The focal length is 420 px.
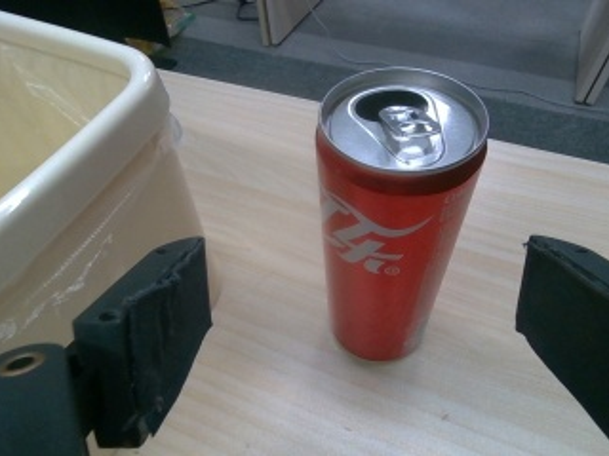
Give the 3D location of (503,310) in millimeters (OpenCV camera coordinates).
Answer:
(120, 50, 242)

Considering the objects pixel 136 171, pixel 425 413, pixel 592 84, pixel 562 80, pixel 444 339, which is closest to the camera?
pixel 136 171

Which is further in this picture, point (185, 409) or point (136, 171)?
point (185, 409)

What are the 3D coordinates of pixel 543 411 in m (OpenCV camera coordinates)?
(0.123, 0.095, 0.206)

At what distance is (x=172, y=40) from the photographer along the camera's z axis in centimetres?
173.6

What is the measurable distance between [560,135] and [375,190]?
55.40 inches

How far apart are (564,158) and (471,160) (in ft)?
0.840

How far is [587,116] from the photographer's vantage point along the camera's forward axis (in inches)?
51.54

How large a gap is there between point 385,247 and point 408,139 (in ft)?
0.124

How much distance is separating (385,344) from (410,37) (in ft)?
5.675

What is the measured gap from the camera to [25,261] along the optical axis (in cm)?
12.4

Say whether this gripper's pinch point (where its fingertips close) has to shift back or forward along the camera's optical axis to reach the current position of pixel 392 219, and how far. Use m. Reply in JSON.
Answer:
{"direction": "forward", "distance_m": 0.018}

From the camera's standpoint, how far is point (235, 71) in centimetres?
156.6

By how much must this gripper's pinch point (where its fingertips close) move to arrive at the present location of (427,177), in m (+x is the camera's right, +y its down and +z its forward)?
(0.021, -0.021, 0.005)

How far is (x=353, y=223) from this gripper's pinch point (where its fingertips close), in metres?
0.028

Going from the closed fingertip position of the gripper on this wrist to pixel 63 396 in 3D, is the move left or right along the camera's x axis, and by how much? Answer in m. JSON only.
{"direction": "left", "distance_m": 0.045}

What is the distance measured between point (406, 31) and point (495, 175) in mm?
1614

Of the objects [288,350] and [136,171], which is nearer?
[136,171]

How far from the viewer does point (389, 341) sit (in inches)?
8.05

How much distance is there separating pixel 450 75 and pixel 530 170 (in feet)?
4.387

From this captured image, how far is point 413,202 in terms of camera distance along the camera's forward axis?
0.403ft

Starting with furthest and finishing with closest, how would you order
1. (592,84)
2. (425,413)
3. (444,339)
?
(592,84), (444,339), (425,413)

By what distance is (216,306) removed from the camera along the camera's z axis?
0.850ft

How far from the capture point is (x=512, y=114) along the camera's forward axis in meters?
1.333

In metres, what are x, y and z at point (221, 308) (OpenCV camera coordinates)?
(-0.051, 0.050, 0.258)

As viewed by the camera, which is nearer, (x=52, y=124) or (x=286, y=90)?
(x=52, y=124)

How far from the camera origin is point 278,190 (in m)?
0.317
